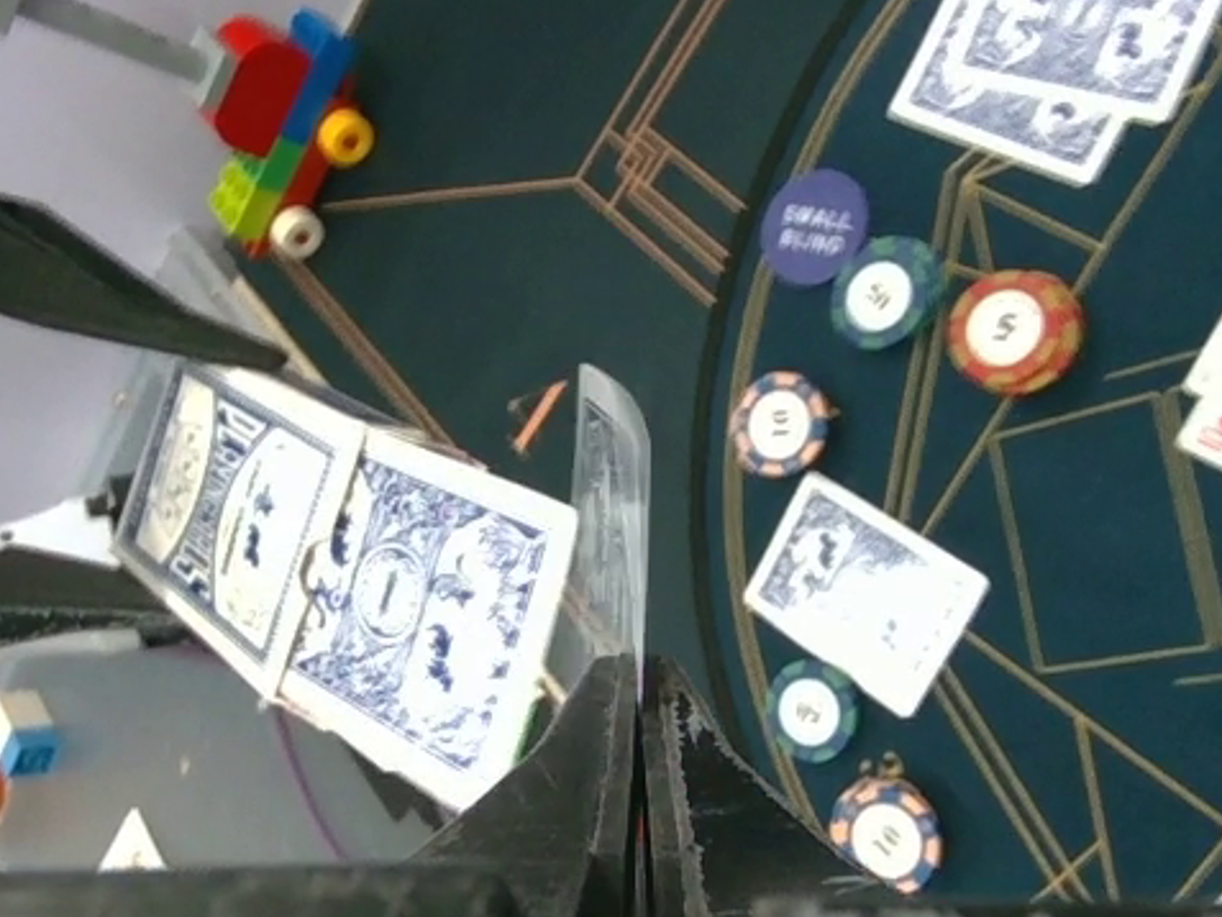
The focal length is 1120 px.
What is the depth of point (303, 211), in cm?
64.7
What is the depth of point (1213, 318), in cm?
37.2
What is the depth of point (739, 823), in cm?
8.9
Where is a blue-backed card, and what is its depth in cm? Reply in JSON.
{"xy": [436, 569], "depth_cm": 23.0}
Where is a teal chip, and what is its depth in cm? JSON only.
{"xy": [890, 285], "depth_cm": 43.2}
